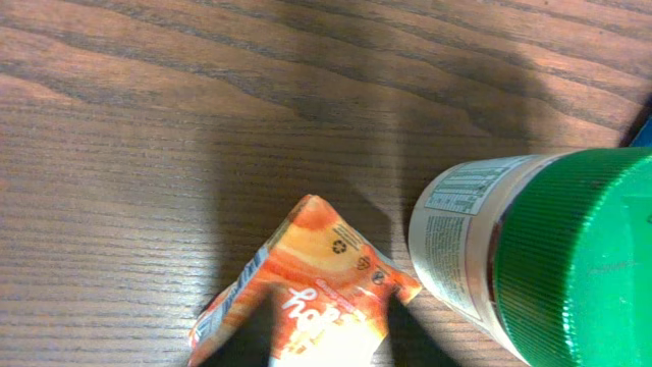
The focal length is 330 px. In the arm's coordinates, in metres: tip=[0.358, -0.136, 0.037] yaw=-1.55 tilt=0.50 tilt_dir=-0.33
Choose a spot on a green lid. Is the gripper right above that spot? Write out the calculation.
Green lid: pixel (574, 263)
Spot straight below the gripper: (316, 284)
Gap right in the picture ≈ 0.047 m
Gap up in the picture ≈ 0.018 m
Picture right, in the arm's axes = (cos(yaw), sin(yaw)) = (cos(-1.55), sin(-1.55)) = (0.021, -1.000)
Picture up, in the arm's axes = (-sin(yaw), cos(yaw)) = (1.000, 0.021)
Move = gap right * picture right + gap up * picture up = 0.047 * (0.021, -1.000) + 0.018 * (1.000, 0.021) = (0.019, -0.047) m
New position = tip + move = (0.358, -0.136) + (0.019, -0.047) = (0.377, -0.183) m
Distance to move = sqrt(0.019^2 + (-0.047)^2) = 0.051 m
Lined up (within 0.02 m)? 0.051 >= 0.02, so no
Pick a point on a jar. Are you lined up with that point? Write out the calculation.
Jar: pixel (531, 233)
Spot straight below the gripper: (316, 284)
Gap right in the picture ≈ 0.045 m
Gap up in the picture ≈ 0.023 m
Picture right, in the arm's axes = (cos(yaw), sin(yaw)) = (cos(-1.55), sin(-1.55)) = (0.021, -1.000)
Picture up, in the arm's axes = (-sin(yaw), cos(yaw)) = (1.000, 0.021)
Move = gap right * picture right + gap up * picture up = 0.045 * (0.021, -1.000) + 0.023 * (1.000, 0.021) = (0.024, -0.045) m
New position = tip + move = (0.358, -0.136) + (0.024, -0.045) = (0.382, -0.181) m
Distance to move = sqrt(0.024^2 + (-0.045)^2) = 0.051 m
Lined up (within 0.02 m)? 0.051 >= 0.02, so no
